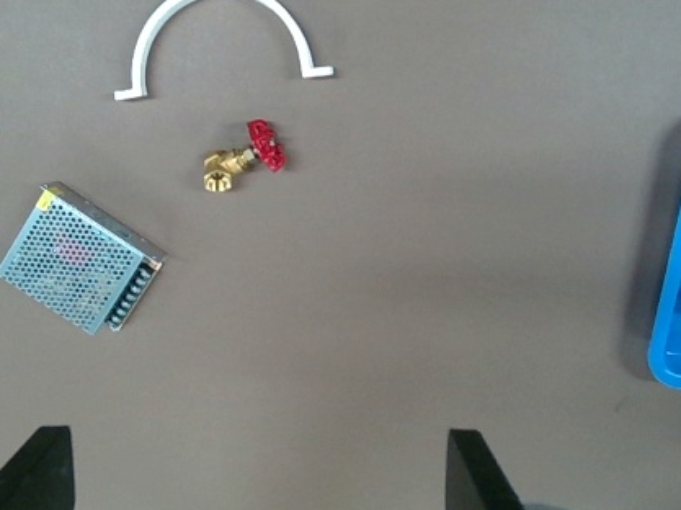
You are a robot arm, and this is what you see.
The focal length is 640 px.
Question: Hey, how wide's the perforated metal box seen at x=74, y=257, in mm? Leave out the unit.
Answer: 127

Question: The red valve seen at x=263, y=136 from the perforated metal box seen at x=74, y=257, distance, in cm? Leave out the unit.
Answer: 21.3

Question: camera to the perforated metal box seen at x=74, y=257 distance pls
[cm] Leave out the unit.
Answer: 59.5

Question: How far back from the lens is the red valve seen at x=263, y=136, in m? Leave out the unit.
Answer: 0.562

